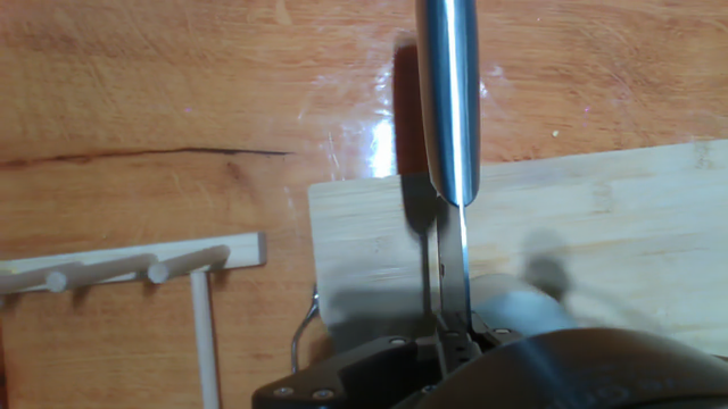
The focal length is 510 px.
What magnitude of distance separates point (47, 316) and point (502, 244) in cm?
28.4

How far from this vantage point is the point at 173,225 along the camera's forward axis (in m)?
0.323

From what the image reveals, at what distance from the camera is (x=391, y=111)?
32.6cm

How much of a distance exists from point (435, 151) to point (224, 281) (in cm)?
19.4

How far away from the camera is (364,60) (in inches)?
12.88

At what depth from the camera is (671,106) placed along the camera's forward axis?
32.7cm

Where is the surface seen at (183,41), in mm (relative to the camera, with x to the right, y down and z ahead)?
(-119, -105, 327)

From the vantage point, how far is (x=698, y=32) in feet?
1.078

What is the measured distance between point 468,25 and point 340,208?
0.512ft

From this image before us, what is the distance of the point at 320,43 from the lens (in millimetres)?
327

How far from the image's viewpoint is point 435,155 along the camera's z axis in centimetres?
18.0

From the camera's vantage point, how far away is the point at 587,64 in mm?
328

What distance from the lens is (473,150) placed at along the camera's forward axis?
0.178 m

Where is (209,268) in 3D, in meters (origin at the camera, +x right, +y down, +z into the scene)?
(-0.096, 0.037, 0.305)

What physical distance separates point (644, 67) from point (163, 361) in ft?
1.163

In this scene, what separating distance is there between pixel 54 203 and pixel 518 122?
29.6 centimetres

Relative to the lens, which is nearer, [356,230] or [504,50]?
[356,230]

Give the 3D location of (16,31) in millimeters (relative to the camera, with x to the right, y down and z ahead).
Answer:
(-225, -111, 326)

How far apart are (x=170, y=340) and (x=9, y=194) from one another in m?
0.136
